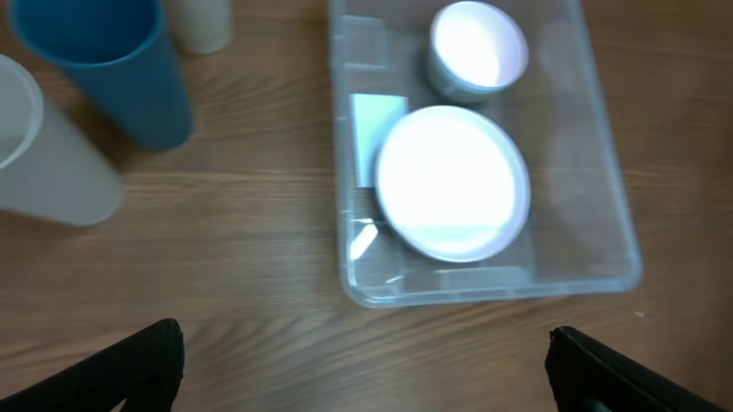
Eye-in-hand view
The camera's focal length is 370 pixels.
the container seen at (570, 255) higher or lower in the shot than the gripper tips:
higher
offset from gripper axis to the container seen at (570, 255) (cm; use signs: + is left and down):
-22.5, 15.6
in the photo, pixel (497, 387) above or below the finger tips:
below
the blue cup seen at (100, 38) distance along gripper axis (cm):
27.9
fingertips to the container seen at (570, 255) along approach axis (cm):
27.4
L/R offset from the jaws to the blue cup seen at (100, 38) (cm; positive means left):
23.2
